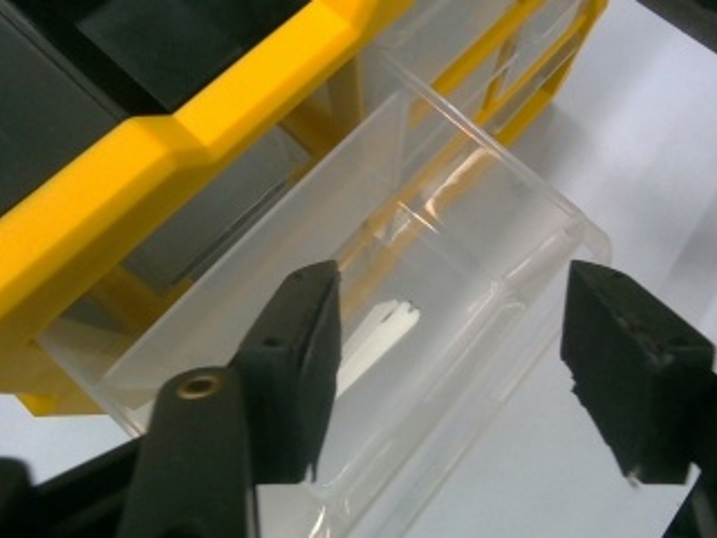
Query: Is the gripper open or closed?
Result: It is open.
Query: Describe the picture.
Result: A black gripper is positioned over a clear plastic drawer with a white object inside, pulled out from a yellow-framed organizer on a pale surface.
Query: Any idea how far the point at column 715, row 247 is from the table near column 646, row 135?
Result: Around 12.6 cm.
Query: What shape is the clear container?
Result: It is a long rectangular box with an open top.
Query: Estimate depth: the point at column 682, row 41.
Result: Around 47.7 cm.
